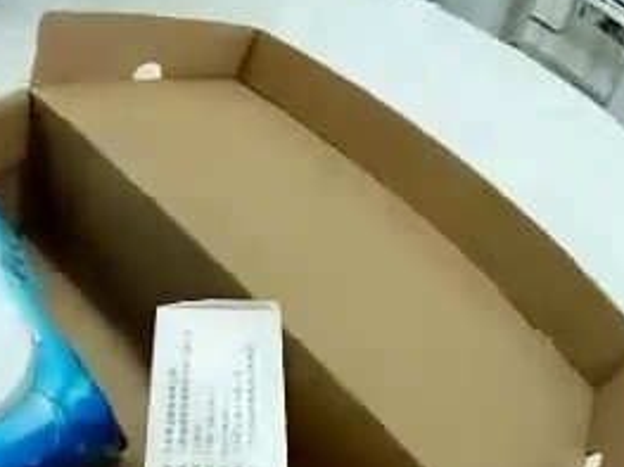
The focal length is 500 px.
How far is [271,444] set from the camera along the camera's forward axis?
9.0cm

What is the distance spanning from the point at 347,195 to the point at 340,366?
0.122 metres

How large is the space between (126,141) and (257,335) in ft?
0.429

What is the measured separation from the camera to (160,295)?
0.194m

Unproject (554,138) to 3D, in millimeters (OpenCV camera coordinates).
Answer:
(286, -118, 533)

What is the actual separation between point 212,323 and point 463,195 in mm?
196

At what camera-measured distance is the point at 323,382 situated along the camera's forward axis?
5.69 inches

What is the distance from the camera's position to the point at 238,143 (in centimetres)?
24.3

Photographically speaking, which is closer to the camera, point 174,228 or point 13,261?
point 174,228

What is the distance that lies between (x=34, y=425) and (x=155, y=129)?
0.459 ft

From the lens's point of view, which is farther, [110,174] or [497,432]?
[110,174]

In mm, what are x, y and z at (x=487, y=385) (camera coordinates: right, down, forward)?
(70, 54, 178)

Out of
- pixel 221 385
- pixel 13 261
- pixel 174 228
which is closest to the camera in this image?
pixel 221 385

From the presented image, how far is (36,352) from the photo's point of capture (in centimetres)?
15.3

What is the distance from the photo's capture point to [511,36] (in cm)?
319.7

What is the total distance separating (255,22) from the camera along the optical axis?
0.544m

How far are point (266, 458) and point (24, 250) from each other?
0.222 metres

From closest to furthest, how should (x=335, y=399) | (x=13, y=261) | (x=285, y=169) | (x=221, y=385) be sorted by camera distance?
(x=221, y=385) < (x=335, y=399) < (x=13, y=261) < (x=285, y=169)

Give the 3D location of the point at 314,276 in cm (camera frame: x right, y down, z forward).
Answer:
(0.1, 1.5, 17.7)

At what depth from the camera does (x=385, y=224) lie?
9.76 inches

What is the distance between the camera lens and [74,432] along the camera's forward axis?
150 mm

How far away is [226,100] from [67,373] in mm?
189

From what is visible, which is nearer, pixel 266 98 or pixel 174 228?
pixel 174 228
